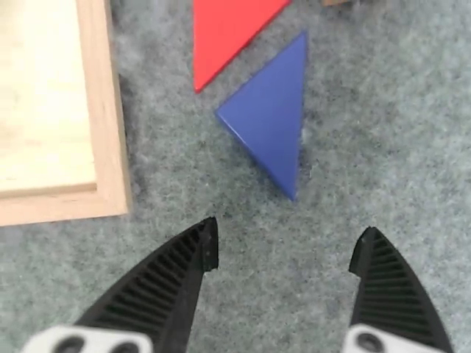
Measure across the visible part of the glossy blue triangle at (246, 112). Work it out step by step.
Actual size ~ 3.4 cm
Endpoints: (216, 110), (301, 116)
Size in pixels = sqrt((301 - 216)**2 + (116 - 110)**2) = 85 px
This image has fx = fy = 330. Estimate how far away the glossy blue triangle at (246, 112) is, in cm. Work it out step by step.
Distance from the camera = focal length * actual size / size in pixels = 330 * 3.4 / 85 = 13.2 cm
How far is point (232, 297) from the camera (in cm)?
14.5
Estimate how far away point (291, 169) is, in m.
0.134
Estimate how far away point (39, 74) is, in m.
0.128
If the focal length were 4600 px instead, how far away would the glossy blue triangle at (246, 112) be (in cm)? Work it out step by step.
Distance from the camera = focal length * actual size / size in pixels = 4600 * 3.4 / 85 = 184.0 cm
